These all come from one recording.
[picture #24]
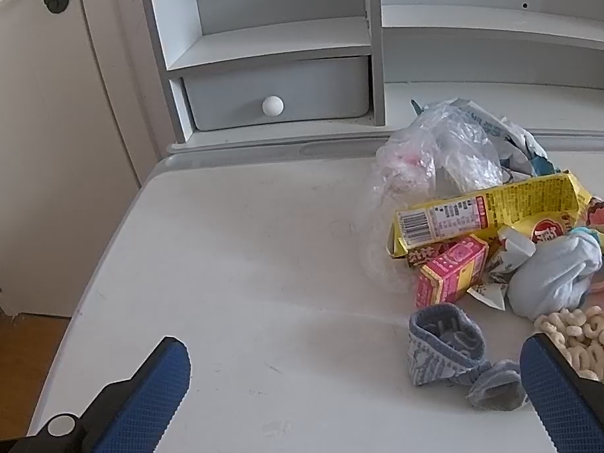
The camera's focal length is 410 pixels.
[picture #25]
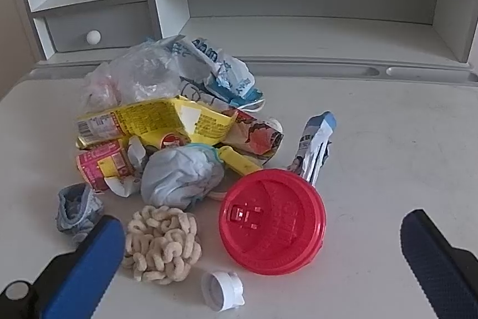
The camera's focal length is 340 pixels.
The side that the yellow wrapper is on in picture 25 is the left.
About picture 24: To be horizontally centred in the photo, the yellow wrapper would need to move left.
